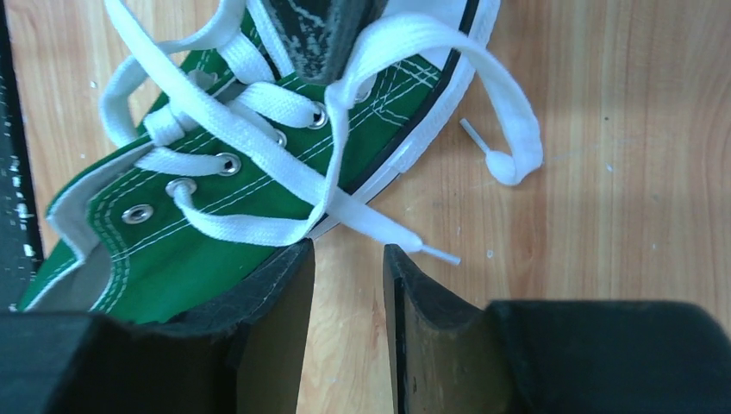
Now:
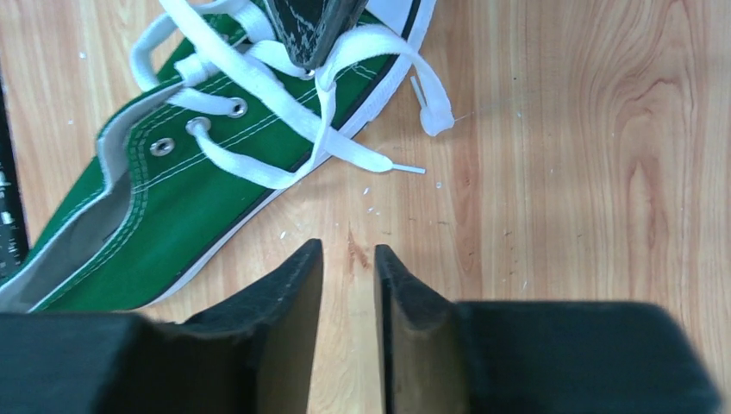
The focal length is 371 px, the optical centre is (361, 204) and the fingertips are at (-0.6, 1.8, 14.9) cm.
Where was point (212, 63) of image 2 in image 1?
[188, 116]
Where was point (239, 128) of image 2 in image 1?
[232, 187]
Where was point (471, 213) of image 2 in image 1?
[533, 291]
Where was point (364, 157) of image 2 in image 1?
[387, 231]
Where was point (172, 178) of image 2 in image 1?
[157, 244]
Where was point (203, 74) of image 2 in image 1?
[177, 130]
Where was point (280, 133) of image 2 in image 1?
[281, 191]
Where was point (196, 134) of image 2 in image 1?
[177, 198]
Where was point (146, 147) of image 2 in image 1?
[113, 217]
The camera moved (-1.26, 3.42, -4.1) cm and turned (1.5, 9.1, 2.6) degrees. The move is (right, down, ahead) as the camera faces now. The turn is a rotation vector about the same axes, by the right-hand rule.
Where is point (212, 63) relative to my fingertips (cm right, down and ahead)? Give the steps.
Match in image 1: (188, 116)
Lens distortion: small
With the camera's turn undone = (188, 116) rotated by (-1.5, -9.1, -2.6) degrees = (107, 128)
Parallax in x = 107 - 212 = -105 px
Pixels from centre = 107 - 361 = -254 px
Depth = (focal length * move right - pixels from centre * move ahead) / parallax = (371 * (-1.26) - (-254) * (-4.1)) / (-105) = (-467.46 - 1041.4) / (-105) = -1508.86 / (-105) = 14.4 cm
Right of the camera = (x - centre x) * depth / focal length = (212 - 361) * 14.4 / 371 = -5.8 cm
Down from the camera = (y - centre y) * depth / focal length = (63 - 204) * 14.4 / 371 = -5.5 cm
From the fingertips = (right, down, depth) - fingertips = (-5.8, -5.5, 14.4) - (-0.6, 1.8, 14.9) = (-5.2, -7.3, -0.5) cm
Would the fingertips close on that exact spot? no
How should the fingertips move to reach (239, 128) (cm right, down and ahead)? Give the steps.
Match in image 1: (232, 187)
Lens distortion: small
With the camera's turn undone = (232, 187) rotated by (-1.5, -9.1, -2.6) degrees = (161, 204)
Parallax in x = 161 - 239 = -78 px
Pixels from centre = 161 - 361 = -200 px
Depth = (focal length * move right - pixels from centre * move ahead) / parallax = (371 * (-1.26) - (-200) * (-4.1)) / (-78) = (-467.46 - 820) / (-78) = -1287.46 / (-78) = 16.5 cm
Right of the camera = (x - centre x) * depth / focal length = (239 - 361) * 16.5 / 371 = -5.4 cm
Down from the camera = (y - centre y) * depth / focal length = (128 - 204) * 16.5 / 371 = -3.4 cm
From the fingertips = (right, down, depth) - fingertips = (-5.4, -3.4, 16.5) - (-0.6, 1.8, 14.9) = (-4.8, -5.2, 1.6) cm
Would the fingertips close on that exact spot? no
